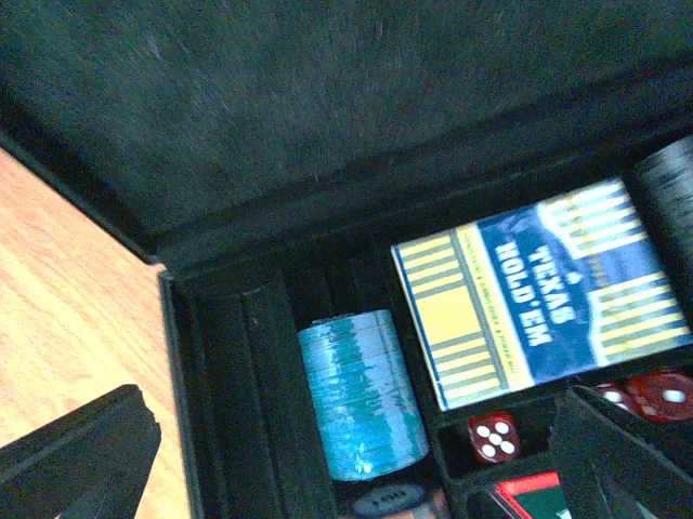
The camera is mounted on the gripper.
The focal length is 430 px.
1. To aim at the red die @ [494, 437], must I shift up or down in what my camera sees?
Down.
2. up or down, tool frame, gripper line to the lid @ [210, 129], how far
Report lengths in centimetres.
Up by 4.9 centimeters.
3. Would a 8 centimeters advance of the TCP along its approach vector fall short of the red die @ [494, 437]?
No.
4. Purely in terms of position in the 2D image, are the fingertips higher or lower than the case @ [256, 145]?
Lower.
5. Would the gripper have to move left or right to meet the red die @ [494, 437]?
Right.
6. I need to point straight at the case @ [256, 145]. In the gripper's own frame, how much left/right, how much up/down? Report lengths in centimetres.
Left by 3.6 centimeters and up by 4.2 centimeters.
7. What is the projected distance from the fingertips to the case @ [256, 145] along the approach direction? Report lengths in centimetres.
8.5 centimeters.
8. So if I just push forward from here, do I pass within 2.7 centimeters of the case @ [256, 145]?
No.
